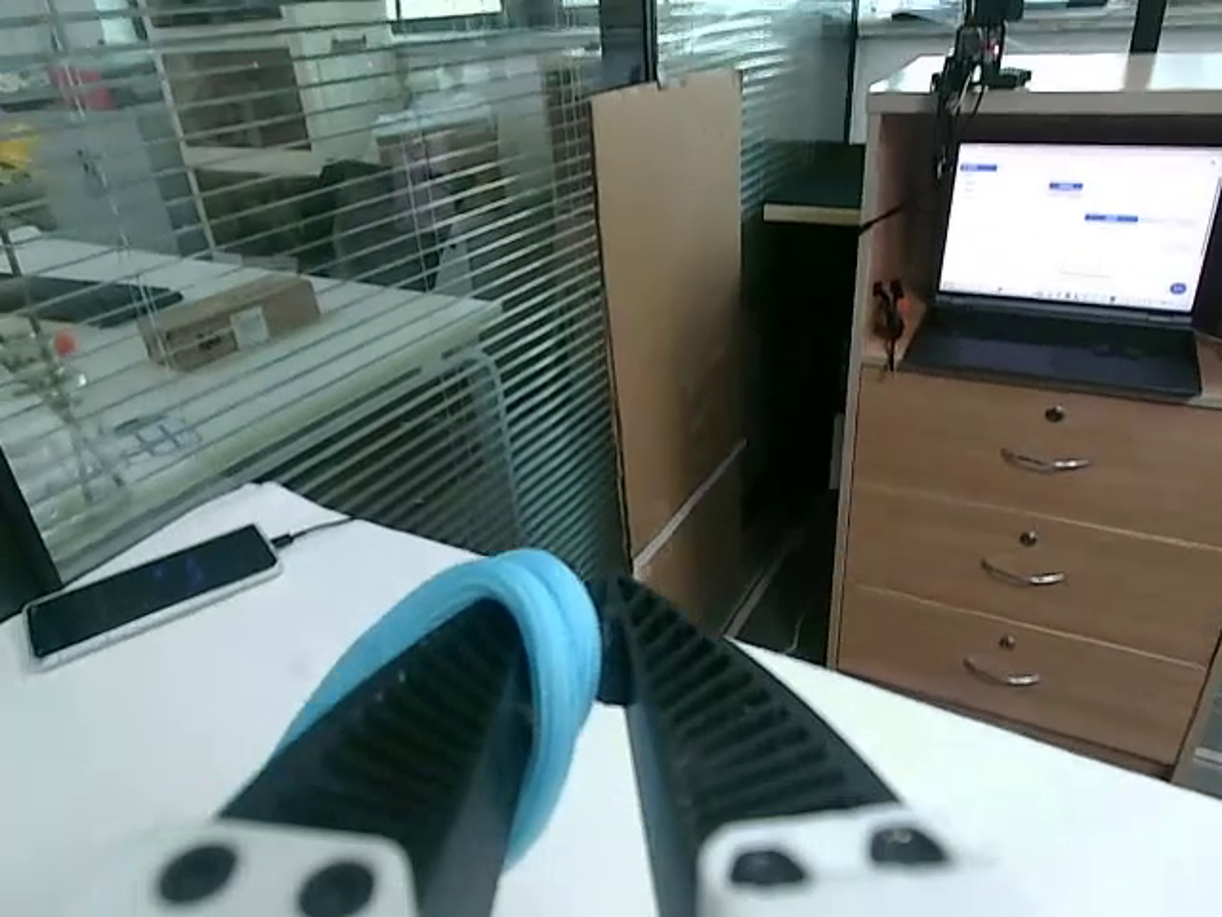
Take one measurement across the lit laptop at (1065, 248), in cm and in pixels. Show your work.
Real span ≈ 31.4 cm
Endpoints: (1052, 381), (1076, 146)
Span in the image = √((1076 − 1052)² + (381 − 146)²) = 236 px
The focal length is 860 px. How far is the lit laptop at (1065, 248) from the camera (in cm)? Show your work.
Depth = focal length × real span ÷ span in the image = 860 × 31.4 ÷ 236 = 114.4 cm
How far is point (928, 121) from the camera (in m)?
1.148
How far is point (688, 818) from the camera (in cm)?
8.2
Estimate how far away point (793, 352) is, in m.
1.809
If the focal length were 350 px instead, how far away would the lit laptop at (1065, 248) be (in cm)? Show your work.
Depth = focal length × real span ÷ span in the image = 350 × 31.4 ÷ 236 = 46.6 cm
